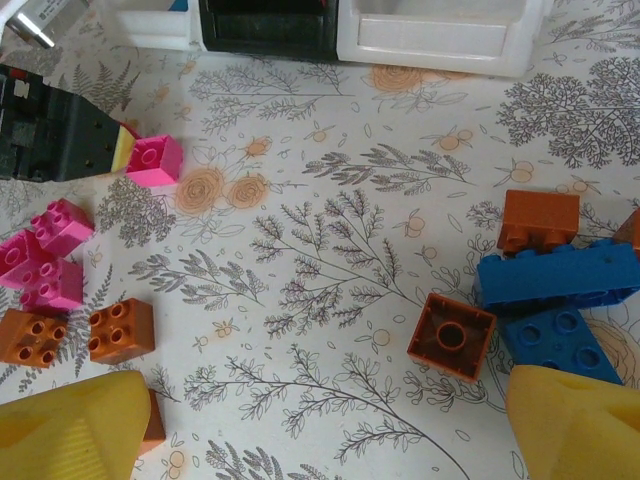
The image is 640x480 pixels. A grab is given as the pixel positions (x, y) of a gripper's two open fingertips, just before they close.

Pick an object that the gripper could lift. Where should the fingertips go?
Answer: [[86, 356], [170, 312]]

